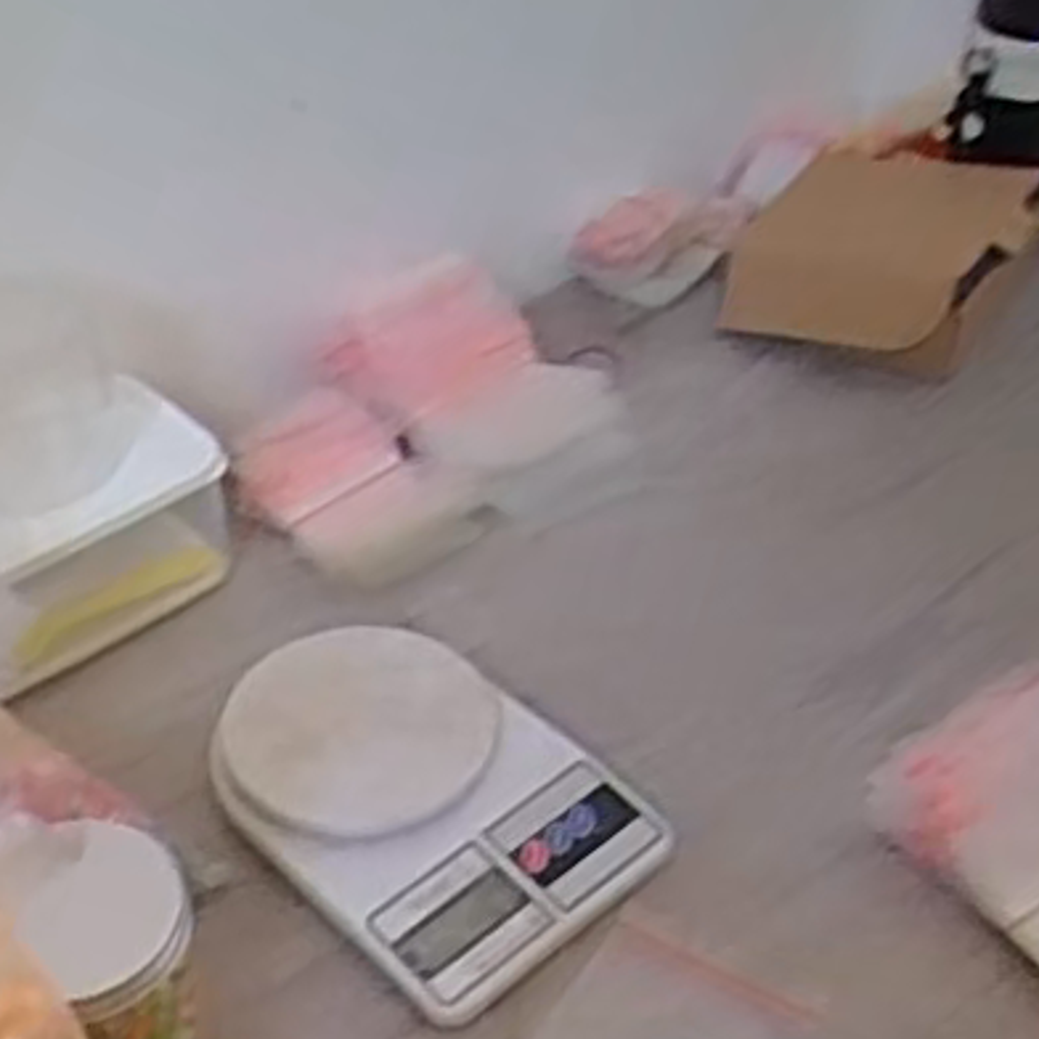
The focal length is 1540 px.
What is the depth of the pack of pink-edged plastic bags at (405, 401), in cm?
93.6
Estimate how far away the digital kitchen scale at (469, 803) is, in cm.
74.6
